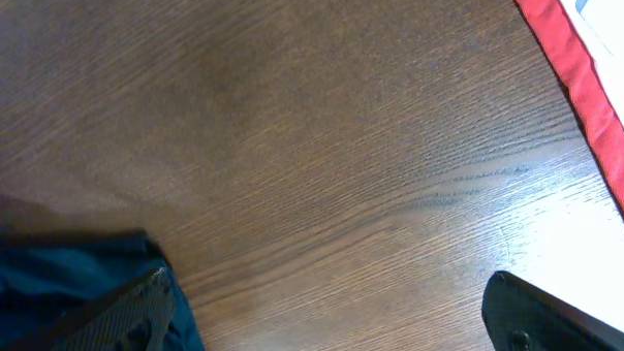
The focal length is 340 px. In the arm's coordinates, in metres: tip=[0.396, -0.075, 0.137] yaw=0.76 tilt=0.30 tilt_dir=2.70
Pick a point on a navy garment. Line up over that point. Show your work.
Navy garment: pixel (56, 277)
Going straight down, the gripper lands at: (352, 182)
Offset right in the image ≈ -0.250 m
Offset up in the image ≈ -0.089 m
Image right, in the arm's axes = (cos(yaw), sin(yaw)) = (cos(0.76), sin(0.76)) = (0.725, 0.689)
Image up, in the arm's axes = (-sin(yaw), cos(yaw)) = (-0.689, 0.725)
Move = offset right × image right + offset up × image up = -0.250 × (0.725, 0.689) + (-0.089) × (-0.689, 0.725) = (-0.120, -0.237) m
New position = tip + move = (0.396, -0.075) + (-0.120, -0.237) = (0.276, -0.312) m
Length of the move = √((-0.120)² + (-0.237)²) = 0.266 m
Lined up to begin with (within 0.02 m)? 0.266 ≥ 0.02, so no
